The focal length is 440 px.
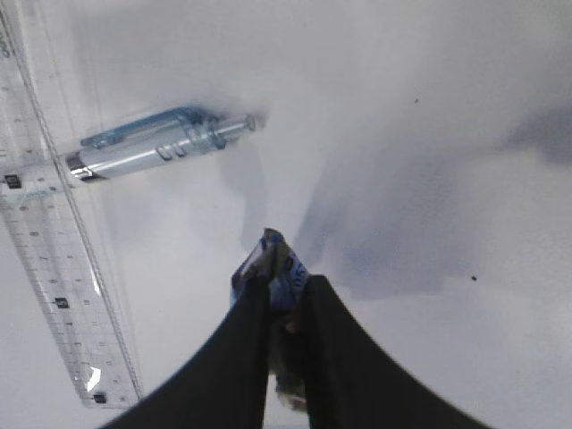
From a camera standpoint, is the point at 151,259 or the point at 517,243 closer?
the point at 517,243

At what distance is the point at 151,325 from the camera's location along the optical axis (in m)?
0.174

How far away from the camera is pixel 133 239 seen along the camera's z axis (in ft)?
0.531

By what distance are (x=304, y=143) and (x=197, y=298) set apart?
7.3 centimetres

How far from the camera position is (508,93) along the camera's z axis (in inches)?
4.77

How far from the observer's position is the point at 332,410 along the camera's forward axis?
0.067 metres

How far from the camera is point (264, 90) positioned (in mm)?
134

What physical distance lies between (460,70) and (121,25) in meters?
0.102

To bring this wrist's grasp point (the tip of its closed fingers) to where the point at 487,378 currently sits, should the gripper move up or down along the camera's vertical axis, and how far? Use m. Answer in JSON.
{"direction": "down", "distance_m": 0.037}

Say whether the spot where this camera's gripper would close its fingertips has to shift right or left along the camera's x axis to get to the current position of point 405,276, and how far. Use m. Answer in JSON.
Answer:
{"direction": "right", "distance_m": 0.040}

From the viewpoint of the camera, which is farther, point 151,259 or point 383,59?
point 151,259

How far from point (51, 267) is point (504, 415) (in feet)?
0.574

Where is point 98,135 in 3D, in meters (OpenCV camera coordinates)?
(-0.063, -0.021, 0.147)

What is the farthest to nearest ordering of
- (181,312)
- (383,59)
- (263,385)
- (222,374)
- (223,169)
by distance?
(181,312) > (223,169) > (383,59) > (263,385) > (222,374)

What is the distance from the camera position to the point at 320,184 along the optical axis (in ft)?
0.462

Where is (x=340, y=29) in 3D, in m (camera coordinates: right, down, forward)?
(0.015, -0.047, 0.124)

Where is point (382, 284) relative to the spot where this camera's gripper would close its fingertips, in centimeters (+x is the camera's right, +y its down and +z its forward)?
(3.3, 0.4, 2.8)

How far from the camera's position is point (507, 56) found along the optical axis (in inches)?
4.66

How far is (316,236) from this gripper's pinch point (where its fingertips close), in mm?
31

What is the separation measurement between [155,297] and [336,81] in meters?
0.105

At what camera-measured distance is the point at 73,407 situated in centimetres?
19.7

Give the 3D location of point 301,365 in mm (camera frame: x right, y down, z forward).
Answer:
(3, 41, 108)

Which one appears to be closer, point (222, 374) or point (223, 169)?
point (222, 374)

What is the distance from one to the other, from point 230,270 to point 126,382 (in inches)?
2.92

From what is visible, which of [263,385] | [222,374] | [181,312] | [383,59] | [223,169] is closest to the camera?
[222,374]

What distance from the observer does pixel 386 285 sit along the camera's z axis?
0.487 feet
